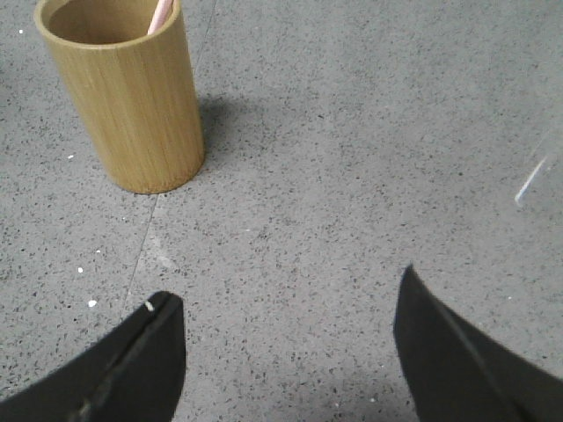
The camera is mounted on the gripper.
To aim at the bamboo holder @ column 127, row 79, where should the TCP go, across and up or down (centimeters)? left: 9.0 cm, up: 4.9 cm
Along the approach direction, how far must the gripper still advance to reach the bamboo holder @ column 127, row 79 (centimeters)? 15.7 cm
